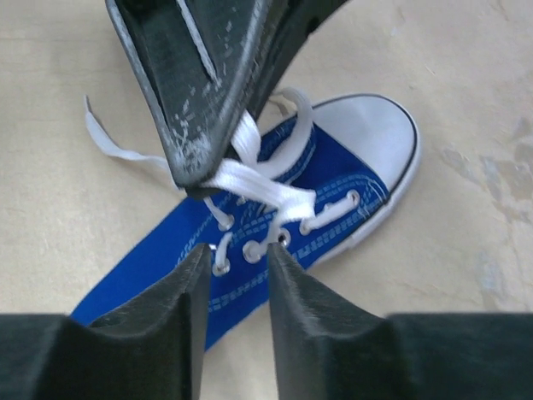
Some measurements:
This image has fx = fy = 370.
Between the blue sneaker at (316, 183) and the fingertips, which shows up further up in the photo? The blue sneaker at (316, 183).
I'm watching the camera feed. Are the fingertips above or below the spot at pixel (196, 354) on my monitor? Above.
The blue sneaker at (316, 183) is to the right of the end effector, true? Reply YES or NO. YES.
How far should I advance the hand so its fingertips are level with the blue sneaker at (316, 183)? ~0.053 m.
